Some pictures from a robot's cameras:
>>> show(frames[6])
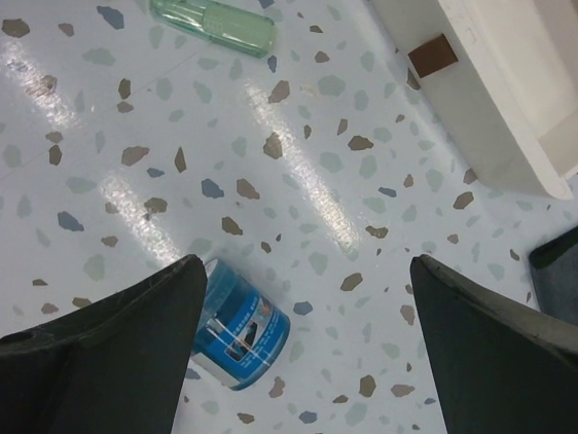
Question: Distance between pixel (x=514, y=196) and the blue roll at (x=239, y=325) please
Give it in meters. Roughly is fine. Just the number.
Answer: 0.26

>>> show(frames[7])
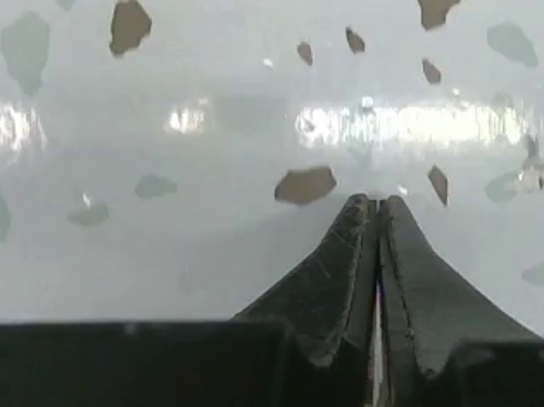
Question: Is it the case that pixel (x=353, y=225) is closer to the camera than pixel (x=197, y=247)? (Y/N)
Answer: Y

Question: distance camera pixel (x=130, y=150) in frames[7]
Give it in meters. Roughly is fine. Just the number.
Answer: 0.15

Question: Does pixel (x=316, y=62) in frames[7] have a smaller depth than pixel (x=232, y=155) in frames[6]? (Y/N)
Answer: Y

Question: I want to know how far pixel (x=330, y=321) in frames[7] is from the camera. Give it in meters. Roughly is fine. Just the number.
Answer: 0.08

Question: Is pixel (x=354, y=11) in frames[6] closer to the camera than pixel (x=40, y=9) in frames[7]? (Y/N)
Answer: N

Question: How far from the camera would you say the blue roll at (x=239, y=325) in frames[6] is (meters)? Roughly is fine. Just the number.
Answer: 0.26

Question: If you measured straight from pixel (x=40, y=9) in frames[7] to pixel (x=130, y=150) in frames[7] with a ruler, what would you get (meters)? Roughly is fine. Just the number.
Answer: 0.04

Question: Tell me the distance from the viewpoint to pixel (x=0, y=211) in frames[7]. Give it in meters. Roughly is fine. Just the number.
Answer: 0.15

